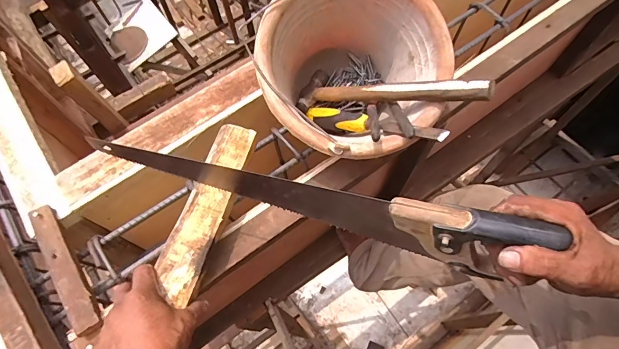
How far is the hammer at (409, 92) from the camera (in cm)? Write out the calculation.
Opposite edges: (300, 98), (494, 91)
Real span across the view: about 26.9 cm
Apparent span = sqrt((494 - 300)^2 + (98 - 91)^2) = 194 px
Focal length: about 380 px
Distance = focal length * real span / apparent span = 380 * 26.9 / 194 = 52.7 cm
